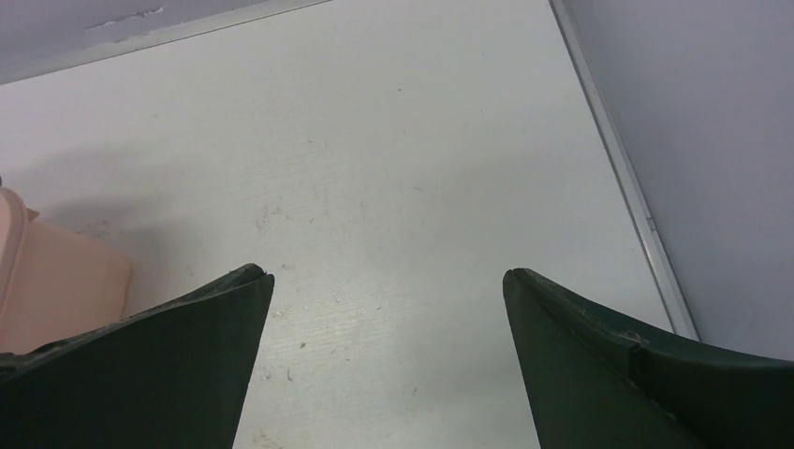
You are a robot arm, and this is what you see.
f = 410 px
Which direction, left or right, aligns the end effector with the metal edge strip seen at 623,178? Tell me briefly. Write unknown for anything that's not in the picture.

To grasp the metal edge strip seen at 623,178, the jaws have to slide right.

